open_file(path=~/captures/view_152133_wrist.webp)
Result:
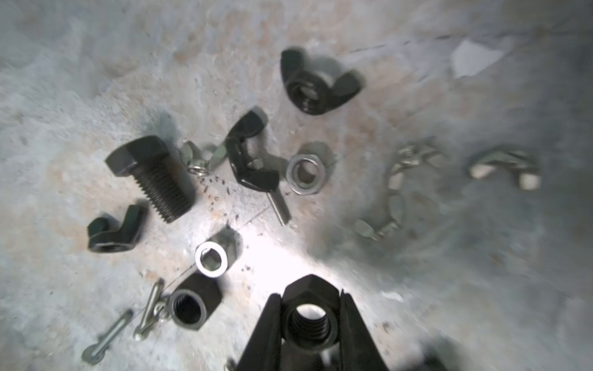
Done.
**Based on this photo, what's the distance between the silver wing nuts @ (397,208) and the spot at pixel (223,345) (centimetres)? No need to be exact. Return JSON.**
{"result_cm": 12}

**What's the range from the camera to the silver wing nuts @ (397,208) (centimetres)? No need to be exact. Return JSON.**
{"result_cm": 11}

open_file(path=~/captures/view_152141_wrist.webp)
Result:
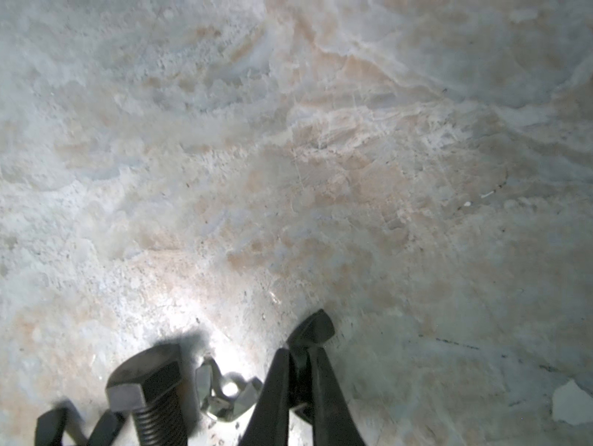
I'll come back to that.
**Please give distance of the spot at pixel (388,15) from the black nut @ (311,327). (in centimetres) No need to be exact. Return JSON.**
{"result_cm": 13}

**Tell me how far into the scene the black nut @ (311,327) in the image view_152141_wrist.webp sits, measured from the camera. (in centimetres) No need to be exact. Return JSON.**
{"result_cm": 10}

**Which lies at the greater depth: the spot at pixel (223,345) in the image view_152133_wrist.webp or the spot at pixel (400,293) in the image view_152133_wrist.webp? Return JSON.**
{"result": "spot at pixel (223,345) in the image view_152133_wrist.webp"}

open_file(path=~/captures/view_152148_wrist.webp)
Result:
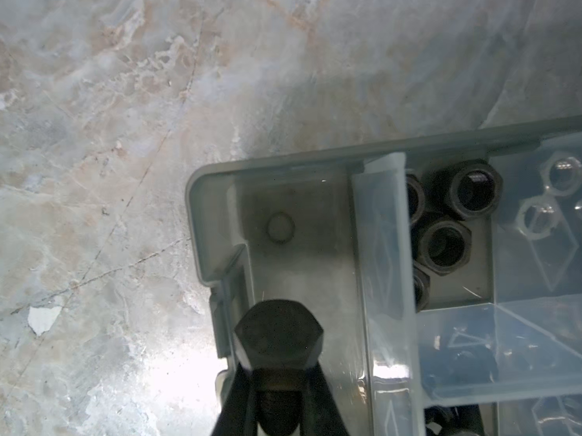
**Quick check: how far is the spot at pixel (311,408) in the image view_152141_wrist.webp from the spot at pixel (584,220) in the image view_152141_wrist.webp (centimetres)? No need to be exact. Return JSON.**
{"result_cm": 12}

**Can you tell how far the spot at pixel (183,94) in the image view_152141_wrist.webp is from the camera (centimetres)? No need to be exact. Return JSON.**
{"result_cm": 12}

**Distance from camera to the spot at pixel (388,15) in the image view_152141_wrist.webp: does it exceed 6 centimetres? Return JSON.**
{"result": true}

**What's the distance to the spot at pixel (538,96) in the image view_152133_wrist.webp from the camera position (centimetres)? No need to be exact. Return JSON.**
{"result_cm": 9}

